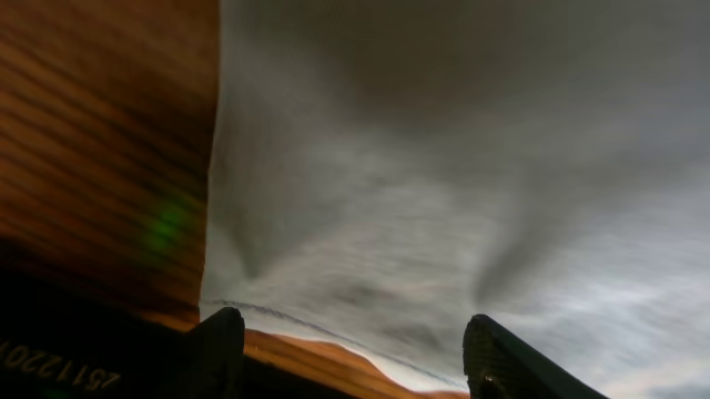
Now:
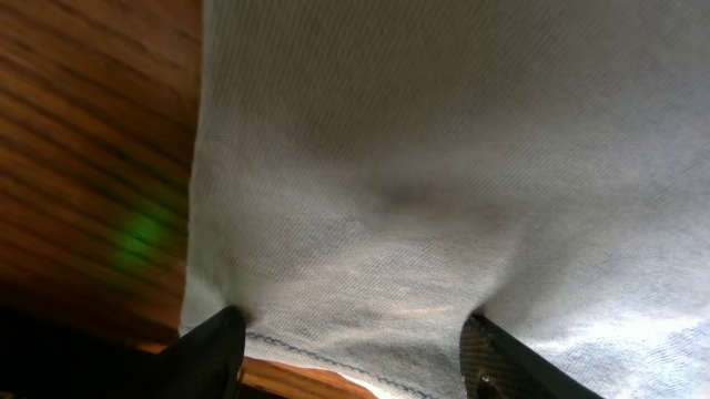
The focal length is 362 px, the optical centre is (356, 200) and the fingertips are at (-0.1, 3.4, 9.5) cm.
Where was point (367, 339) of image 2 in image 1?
[368, 316]
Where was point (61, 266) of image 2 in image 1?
[101, 248]
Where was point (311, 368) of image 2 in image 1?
[315, 341]
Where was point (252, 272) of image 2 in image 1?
[262, 250]
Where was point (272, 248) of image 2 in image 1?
[280, 226]
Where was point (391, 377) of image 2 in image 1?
[385, 352]
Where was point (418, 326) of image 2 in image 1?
[411, 303]
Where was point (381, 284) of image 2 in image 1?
[374, 260]
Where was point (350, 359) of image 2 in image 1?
[349, 333]
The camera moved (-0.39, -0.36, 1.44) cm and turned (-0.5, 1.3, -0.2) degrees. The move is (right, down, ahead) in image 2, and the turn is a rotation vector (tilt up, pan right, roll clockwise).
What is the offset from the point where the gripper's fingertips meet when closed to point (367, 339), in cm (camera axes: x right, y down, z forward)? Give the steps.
Same point in image 1: (368, 316)
Lens distortion: small
With the camera's turn undone = (368, 316) rotated by (0.5, -1.3, 0.2) degrees = (359, 312)
Disparity in y = 312 - 339 = -27 px
Pixels from centre = 312 - 200 = 112 px
Depth = (focal length * move down - pixels from centre * move ahead) / disparity = (362 * (-0.36) - 112 * 1.44) / (-27) = (-130.32 - 161.28) / (-27) = -291.6 / (-27) = 10.8 cm
Right of the camera = (x - centre x) * depth / focal length = (367 - 356) * 10.8 / 362 = 0.3 cm
Down from the camera = (y - centre y) * depth / focal length = (339 - 200) * 10.8 / 362 = 4.1 cm
Offset = (right, down, depth) - fingertips = (0.3, 4.1, 10.8) - (-0.1, 3.4, 9.5) = (0.4, 0.7, 1.3) cm
Between the fingers? maybe
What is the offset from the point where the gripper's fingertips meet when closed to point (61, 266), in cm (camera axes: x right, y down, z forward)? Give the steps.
Same point in image 1: (101, 248)
Lens distortion: small
With the camera's turn undone = (101, 248) rotated by (0.5, -1.3, 0.2) degrees = (89, 245)
Disparity in x = 89 - 61 = 28 px
Pixels from centre = 89 - 356 = -267 px
Depth = (focal length * move right - pixels from centre * move ahead) / disparity = (362 * (-0.39) - (-267) * 1.44) / 28 = (-141.18 - (-384.48)) / 28 = 243.3 / 28 = 8.7 cm
Right of the camera = (x - centre x) * depth / focal length = (61 - 356) * 8.7 / 362 = -7.1 cm
Down from the camera = (y - centre y) * depth / focal length = (266 - 200) * 8.7 / 362 = 1.6 cm
Offset = (right, down, depth) - fingertips = (-7.1, 1.6, 8.7) - (-0.1, 3.4, 9.5) = (-7.0, -1.8, -0.8) cm
Between the fingers? no
